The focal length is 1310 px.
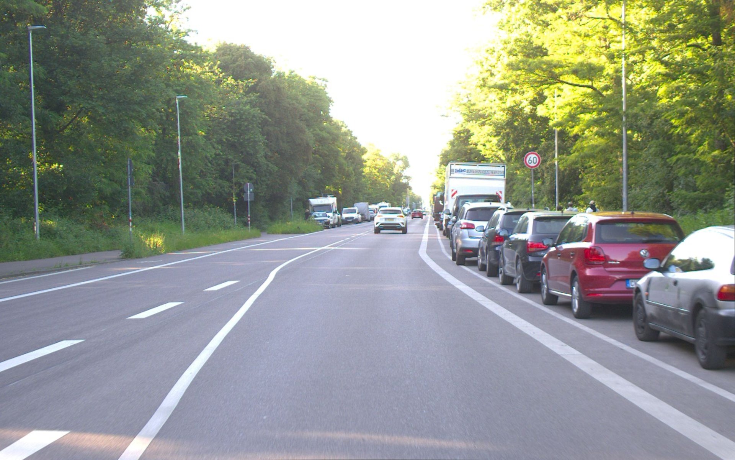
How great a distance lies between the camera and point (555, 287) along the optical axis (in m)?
20.3

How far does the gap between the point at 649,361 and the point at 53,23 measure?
48.8 m

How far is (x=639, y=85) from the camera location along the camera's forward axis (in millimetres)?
45988

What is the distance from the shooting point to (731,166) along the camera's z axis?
3910cm

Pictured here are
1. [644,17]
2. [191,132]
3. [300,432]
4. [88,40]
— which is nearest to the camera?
[300,432]

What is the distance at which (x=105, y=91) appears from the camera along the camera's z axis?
57011mm

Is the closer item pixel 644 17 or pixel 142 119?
pixel 644 17

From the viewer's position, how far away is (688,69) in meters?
37.2

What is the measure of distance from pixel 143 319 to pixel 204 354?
15.2 feet

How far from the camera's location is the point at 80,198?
5906cm

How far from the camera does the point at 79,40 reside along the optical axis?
56.3m

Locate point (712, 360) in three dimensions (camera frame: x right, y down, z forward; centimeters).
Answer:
(328, 126, 1236)

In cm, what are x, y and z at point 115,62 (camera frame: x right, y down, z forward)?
(-1079, -697, 5669)

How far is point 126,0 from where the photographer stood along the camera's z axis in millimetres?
62996

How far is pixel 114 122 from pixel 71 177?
33.1 ft

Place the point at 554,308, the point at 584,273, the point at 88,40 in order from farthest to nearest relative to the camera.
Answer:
the point at 88,40 > the point at 554,308 > the point at 584,273

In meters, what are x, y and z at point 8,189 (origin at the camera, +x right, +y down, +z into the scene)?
(-13.94, -1.39, 51.35)

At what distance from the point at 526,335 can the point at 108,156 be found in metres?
47.1

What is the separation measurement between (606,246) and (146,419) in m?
9.17

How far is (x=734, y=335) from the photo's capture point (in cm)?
1180

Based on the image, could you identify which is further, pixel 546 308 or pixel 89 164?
pixel 89 164

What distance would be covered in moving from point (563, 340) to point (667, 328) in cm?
127

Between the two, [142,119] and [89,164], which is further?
[142,119]
